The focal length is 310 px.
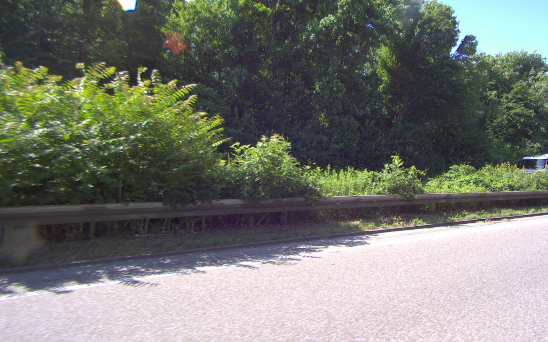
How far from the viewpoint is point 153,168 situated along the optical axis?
571 cm

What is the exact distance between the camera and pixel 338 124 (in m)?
29.9

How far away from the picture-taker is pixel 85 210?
550cm

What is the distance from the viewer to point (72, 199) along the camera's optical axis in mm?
5373

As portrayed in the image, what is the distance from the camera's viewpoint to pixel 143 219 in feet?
20.3

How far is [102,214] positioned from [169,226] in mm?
1231

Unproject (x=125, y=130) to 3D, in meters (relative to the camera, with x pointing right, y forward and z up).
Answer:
(-2.68, 5.79, 0.71)

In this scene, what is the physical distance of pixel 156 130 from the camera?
21.1ft

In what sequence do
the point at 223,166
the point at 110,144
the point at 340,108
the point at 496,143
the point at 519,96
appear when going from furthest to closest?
the point at 519,96
the point at 496,143
the point at 340,108
the point at 223,166
the point at 110,144

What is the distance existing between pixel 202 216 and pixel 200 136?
1631 mm

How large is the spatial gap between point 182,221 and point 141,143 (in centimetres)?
169

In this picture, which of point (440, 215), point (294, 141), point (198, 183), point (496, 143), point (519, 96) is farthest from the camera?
point (519, 96)

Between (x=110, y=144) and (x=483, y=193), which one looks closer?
(x=110, y=144)

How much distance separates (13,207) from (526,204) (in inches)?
660

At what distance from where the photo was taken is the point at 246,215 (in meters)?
7.09

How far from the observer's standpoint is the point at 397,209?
31.1 ft

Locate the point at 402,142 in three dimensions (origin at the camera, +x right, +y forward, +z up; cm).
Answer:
(1354, 3256, 287)

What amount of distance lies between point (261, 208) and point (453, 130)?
33903mm

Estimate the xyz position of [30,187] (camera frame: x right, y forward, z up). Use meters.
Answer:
(-4.23, 5.67, -0.28)

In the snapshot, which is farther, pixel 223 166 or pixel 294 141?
pixel 294 141

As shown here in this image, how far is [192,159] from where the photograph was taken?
642 cm

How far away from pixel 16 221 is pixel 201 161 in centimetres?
315

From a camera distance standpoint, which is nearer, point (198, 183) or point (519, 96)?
point (198, 183)
